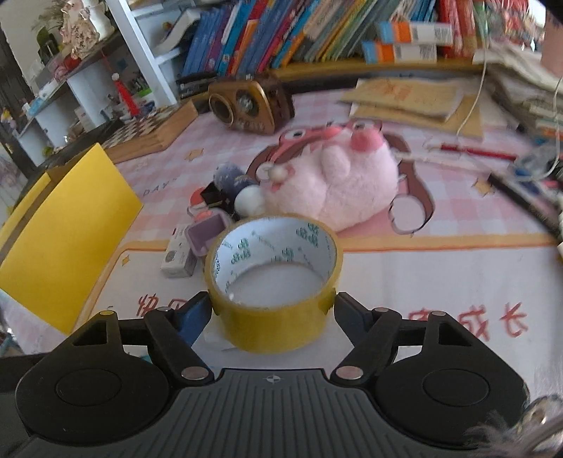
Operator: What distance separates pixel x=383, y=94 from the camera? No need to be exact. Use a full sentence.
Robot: The estimated depth of pixel x=383, y=94 from the camera is 347 millimeters.
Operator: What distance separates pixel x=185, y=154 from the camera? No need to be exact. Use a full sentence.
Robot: The estimated depth of pixel x=185, y=154 from the camera is 417 millimeters.
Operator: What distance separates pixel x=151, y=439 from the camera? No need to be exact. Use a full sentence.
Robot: The estimated depth of pixel x=151, y=439 from the camera is 33 millimeters.
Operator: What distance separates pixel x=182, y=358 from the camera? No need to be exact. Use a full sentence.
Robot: The estimated depth of pixel x=182, y=358 from the camera is 61 millimeters.
